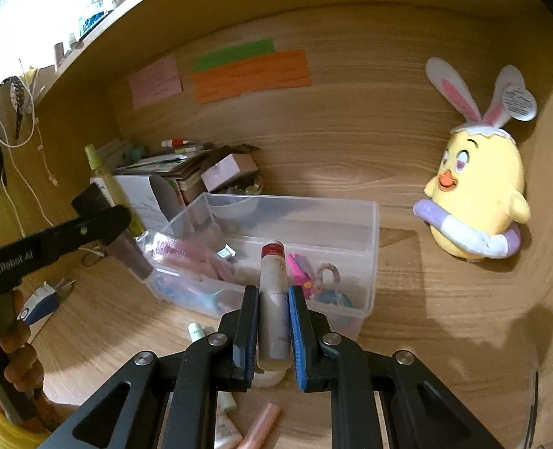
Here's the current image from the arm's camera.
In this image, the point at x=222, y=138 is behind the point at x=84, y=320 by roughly 15.8 cm.
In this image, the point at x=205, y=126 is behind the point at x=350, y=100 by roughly 9.6 cm.
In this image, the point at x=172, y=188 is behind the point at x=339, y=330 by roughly 19.4 cm.
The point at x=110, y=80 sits 38.4 cm from the camera.
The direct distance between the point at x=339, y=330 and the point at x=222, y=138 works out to 37.6 cm.
